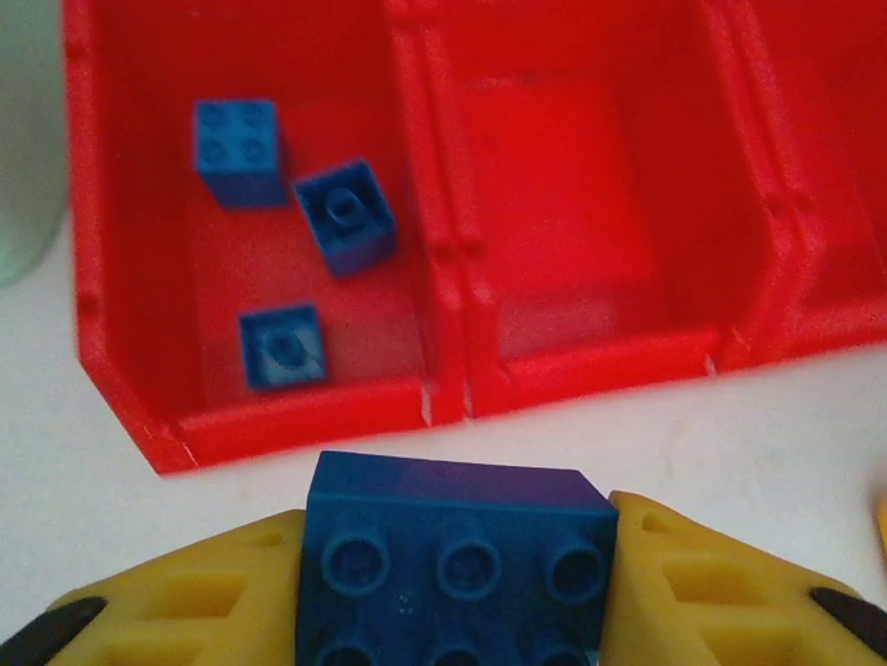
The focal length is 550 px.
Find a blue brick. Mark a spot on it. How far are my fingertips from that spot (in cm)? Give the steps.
Where the fingertips would meet: at (453, 535), depth ~ 9.4 cm
Blue brick: at (343, 201), depth ~ 22.0 cm
Ahead = object depth - fingertip depth = 22.0 - 9.4 = 12.6 cm
Right of the fingertips ~ -4.2 cm
Down from the fingertips ~ -8.7 cm
Total distance = sqrt(ahead**2 + right**2 + down**2) = sqrt(12.6**2 + (-4.2)**2 + (-8.7)**2) = 15.9 cm
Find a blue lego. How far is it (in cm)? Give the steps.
Location: (438, 562)
Edges: (303, 557), (607, 581)
Span in the image = sqrt((607 - 303)**2 + (581 - 557)**2) = 305 px
Actual span ~ 4.4 cm
Depth = focal length * actual span / span in the image = 550 * 4.4 / 305 = 7.9 cm
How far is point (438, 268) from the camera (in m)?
0.18
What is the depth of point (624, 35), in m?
0.25
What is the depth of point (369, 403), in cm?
20.3
